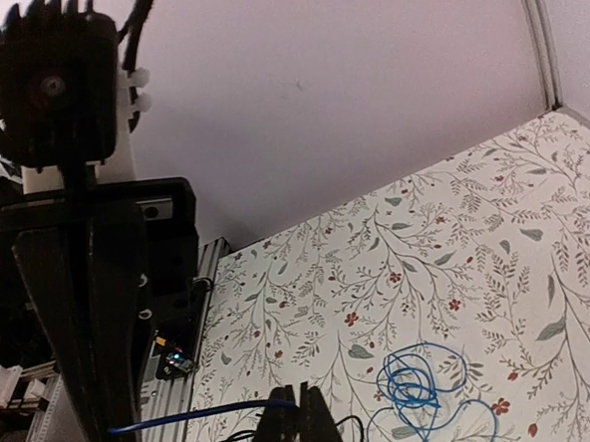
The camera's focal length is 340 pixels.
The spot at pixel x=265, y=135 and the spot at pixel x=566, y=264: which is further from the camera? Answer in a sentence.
Of the spot at pixel x=265, y=135 and the spot at pixel x=566, y=264, the more distant from the viewpoint is the spot at pixel x=265, y=135.

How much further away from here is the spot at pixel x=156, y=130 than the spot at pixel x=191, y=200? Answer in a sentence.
Compared with the spot at pixel x=191, y=200, the spot at pixel x=156, y=130 is farther from the lens by 0.423 m.

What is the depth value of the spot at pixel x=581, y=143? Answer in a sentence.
Along the camera's viewing axis, the spot at pixel x=581, y=143 is 0.377 m out.

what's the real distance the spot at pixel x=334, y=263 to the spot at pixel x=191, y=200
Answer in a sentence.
Measured in 3D, the distance from the spot at pixel x=334, y=263 to the spot at pixel x=191, y=200 is 0.365 m.

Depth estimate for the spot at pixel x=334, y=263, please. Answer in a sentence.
Along the camera's viewing axis, the spot at pixel x=334, y=263 is 0.486 m out.

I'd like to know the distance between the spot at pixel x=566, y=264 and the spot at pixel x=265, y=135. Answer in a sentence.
As the crow flies, the spot at pixel x=566, y=264 to the spot at pixel x=265, y=135 is 0.492 m.

